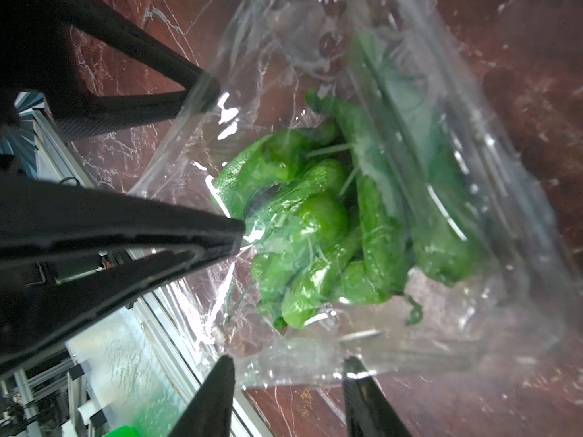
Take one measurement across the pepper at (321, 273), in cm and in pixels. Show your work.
Real size ~ 1.3 cm
Edge pixels: (310, 265), (335, 283)
Size in pixels = sqrt((335 - 310)**2 + (283 - 265)**2) = 31 px
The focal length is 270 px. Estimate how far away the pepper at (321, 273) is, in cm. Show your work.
Distance = focal length * real size / size in pixels = 270 * 1.3 / 31 = 11.3 cm
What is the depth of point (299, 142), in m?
0.130
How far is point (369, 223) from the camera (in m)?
0.107
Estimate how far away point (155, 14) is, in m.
0.222
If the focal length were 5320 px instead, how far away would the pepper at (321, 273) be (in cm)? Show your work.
Distance = focal length * real size / size in pixels = 5320 * 1.3 / 31 = 223.1 cm
